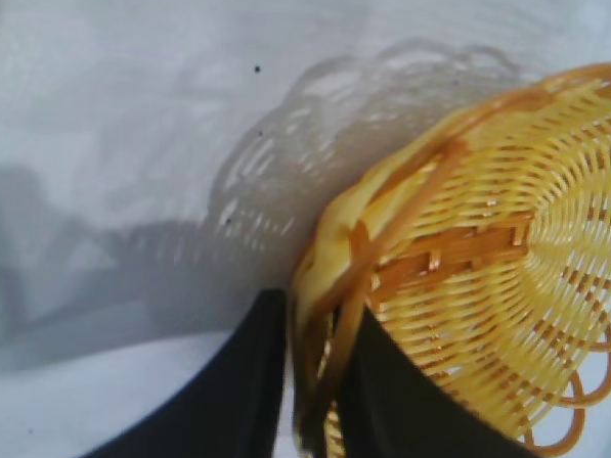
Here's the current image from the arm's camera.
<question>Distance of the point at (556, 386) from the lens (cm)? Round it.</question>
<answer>around 20 cm</answer>
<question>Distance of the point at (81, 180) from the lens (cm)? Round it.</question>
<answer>around 12 cm</answer>
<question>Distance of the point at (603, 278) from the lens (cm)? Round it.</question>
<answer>around 20 cm</answer>
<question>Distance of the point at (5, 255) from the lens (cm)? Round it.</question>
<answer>around 11 cm</answer>
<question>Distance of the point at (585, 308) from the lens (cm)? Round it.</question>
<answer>around 20 cm</answer>
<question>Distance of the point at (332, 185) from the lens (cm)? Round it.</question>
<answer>around 15 cm</answer>
